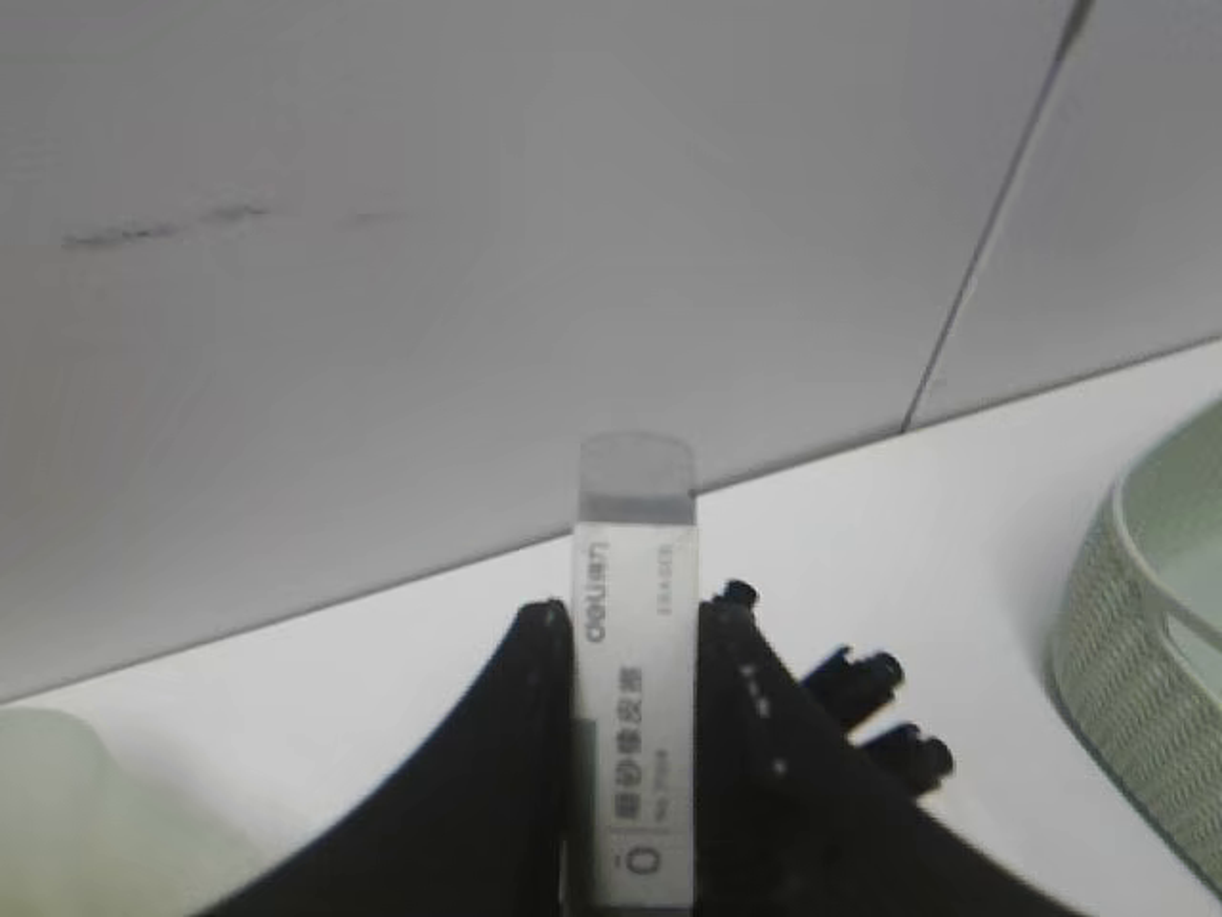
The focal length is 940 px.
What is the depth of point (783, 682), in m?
0.096
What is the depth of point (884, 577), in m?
0.347
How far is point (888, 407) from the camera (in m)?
0.383
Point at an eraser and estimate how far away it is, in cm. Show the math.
Location: (634, 669)
Edge pixels: (573, 674), (694, 674)
Span in the image = 694 - 573 = 121 px
Physical span: about 1.3 cm
Depth = focal length * physical span / span in the image = 940 * 1.3 / 121 = 10.1 cm
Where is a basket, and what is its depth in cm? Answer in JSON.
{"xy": [1146, 652], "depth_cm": 26.2}
